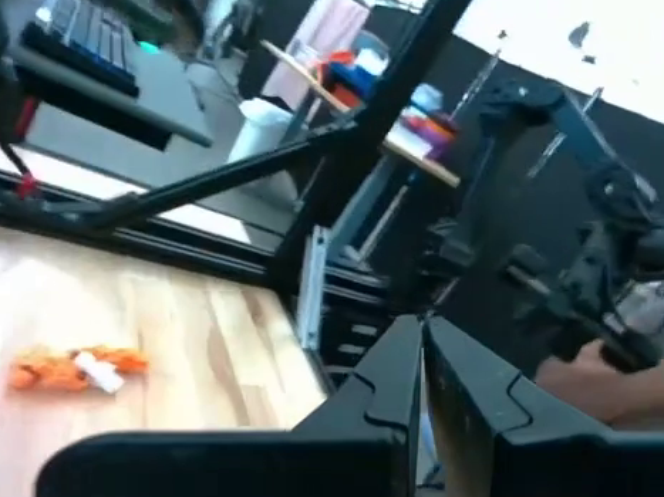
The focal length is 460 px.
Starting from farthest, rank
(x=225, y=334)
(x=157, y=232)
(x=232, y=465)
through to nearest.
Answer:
(x=157, y=232), (x=225, y=334), (x=232, y=465)

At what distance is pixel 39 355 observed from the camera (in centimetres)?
32.9

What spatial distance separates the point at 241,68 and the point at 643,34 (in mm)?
3657

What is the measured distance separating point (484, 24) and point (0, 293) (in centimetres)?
352.0

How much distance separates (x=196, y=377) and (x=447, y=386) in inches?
14.50

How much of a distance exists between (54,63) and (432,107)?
6.896ft

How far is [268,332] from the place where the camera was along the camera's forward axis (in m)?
0.52

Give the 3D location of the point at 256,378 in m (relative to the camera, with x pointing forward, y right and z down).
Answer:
(0.447, -0.071, 0.124)

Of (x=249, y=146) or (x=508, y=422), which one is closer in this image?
(x=508, y=422)

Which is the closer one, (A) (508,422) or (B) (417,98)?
(A) (508,422)

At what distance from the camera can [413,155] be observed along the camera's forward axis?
2.03 m

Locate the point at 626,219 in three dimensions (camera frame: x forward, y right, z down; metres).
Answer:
(0.479, 0.327, -0.033)

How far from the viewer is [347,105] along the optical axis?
7.461 ft

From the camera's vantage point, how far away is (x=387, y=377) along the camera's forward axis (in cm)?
7.3

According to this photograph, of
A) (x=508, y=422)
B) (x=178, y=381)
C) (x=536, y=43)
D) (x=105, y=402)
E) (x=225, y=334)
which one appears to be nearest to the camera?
(x=508, y=422)

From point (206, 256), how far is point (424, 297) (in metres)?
0.36

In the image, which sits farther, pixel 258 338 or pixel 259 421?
pixel 258 338

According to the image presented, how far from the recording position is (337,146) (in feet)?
1.75

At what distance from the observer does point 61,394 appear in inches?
13.03

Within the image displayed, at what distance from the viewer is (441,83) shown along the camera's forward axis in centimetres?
300.6

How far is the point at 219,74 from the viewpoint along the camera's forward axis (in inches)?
189.39

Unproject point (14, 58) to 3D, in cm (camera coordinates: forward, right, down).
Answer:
(66.2, -42.0, -25.3)

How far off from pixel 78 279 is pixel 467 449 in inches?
17.53
